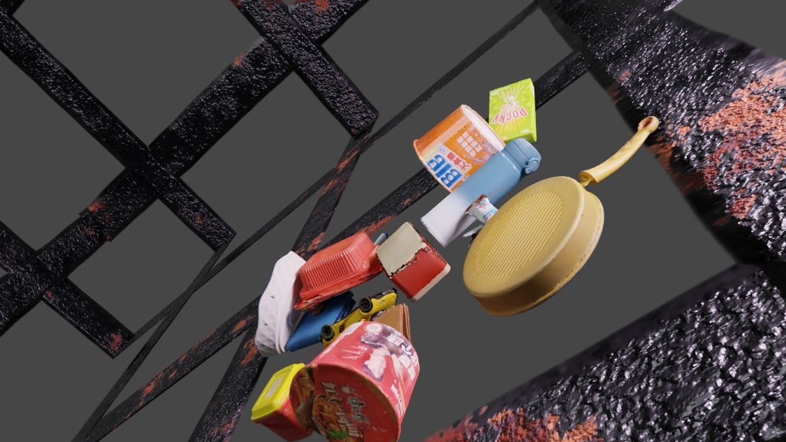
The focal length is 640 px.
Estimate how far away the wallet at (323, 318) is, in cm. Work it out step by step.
Edges: (289, 350), (350, 290)
Real span across the line of sight ≈ 16.0 cm
Apparent span = √((350 − 289)² + (350 − 290)²) = 86 px
Distance from the camera = focal length × real span / apparent span = 640 × 16.0 / 86 = 119.1 cm
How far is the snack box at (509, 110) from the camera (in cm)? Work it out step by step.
Edges: (529, 78), (529, 141)
Real span across the line of sight ≈ 12.1 cm
Apparent span = 141 − 78 = 63 px
Distance from the camera = focal length × real span / apparent span = 640 × 12.1 / 63 = 122.9 cm
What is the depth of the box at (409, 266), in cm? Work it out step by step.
Edges: (388, 237), (433, 286)
Real span across the line of sight ≈ 11.0 cm
Apparent span = √((433 − 388)² + (286 − 237)²) = 67 px
Distance from the camera = focal length × real span / apparent span = 640 × 11.0 / 67 = 105.1 cm
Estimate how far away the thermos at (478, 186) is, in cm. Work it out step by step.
Edges: (431, 234), (533, 146)
Real span across the line of sight ≈ 22.4 cm
Apparent span = √((533 − 431)² + (234 − 146)²) = 135 px
Distance from the camera = focal length × real span / apparent span = 640 × 22.4 / 135 = 106.2 cm
